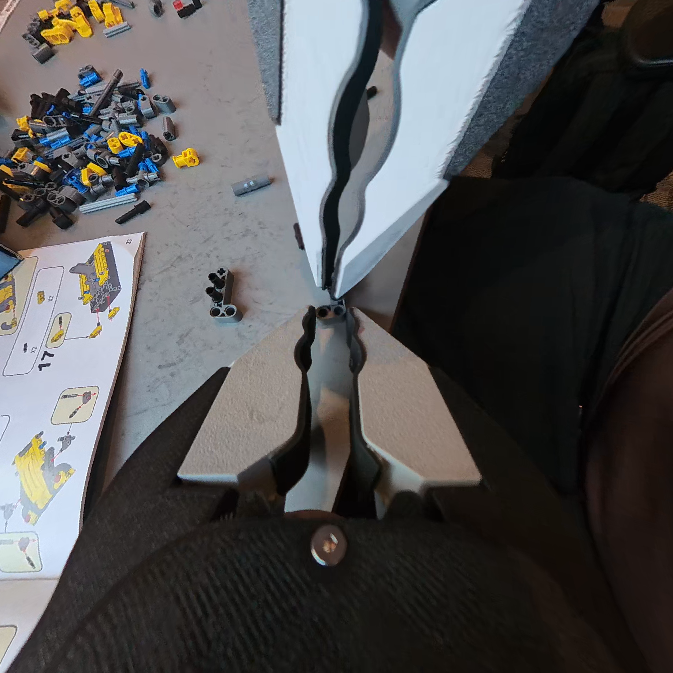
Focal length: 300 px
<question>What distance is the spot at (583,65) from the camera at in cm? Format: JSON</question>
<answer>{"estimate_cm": 53.5}</answer>
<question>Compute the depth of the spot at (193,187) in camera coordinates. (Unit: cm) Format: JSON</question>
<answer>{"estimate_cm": 19.7}</answer>
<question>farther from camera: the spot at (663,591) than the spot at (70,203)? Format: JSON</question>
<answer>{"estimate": false}</answer>
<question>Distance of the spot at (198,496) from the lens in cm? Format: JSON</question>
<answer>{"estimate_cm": 6.0}</answer>
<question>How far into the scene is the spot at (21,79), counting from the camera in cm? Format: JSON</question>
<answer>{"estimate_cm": 26.2}</answer>
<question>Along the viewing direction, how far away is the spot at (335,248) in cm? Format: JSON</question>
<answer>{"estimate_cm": 12.9}</answer>
